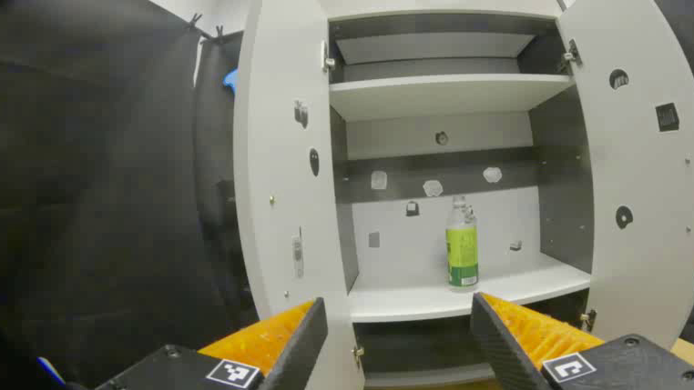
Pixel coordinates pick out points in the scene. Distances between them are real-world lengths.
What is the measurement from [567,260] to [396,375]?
1.482ft

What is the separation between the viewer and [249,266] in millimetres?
208

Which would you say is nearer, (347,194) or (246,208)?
(246,208)

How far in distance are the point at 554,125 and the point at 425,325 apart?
0.634 metres

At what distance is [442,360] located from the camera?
0.500 m

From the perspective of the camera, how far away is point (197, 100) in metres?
0.994

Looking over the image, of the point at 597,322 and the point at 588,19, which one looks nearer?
the point at 588,19

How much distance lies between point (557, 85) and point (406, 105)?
0.313 metres

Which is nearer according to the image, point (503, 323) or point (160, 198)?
point (503, 323)

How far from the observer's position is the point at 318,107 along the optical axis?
38.2 centimetres

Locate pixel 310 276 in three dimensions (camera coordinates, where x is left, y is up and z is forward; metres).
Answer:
(0.042, -0.100, 0.302)

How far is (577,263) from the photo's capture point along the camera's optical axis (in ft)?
1.424

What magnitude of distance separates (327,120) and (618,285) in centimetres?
55.5

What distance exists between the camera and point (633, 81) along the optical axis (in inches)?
8.42

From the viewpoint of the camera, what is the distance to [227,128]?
3.320 feet

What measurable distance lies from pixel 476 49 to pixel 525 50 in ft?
0.424

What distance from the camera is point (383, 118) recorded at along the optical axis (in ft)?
2.168

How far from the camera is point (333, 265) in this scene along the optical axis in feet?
1.300

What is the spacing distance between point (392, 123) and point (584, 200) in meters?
0.465

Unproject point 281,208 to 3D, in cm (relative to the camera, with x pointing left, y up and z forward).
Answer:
(5.9, -1.4, 25.7)

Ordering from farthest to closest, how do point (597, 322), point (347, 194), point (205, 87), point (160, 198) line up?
point (205, 87), point (160, 198), point (347, 194), point (597, 322)

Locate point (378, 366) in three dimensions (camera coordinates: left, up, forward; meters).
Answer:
(-0.045, -0.412, 0.511)

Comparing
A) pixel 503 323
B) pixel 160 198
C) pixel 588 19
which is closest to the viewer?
pixel 503 323
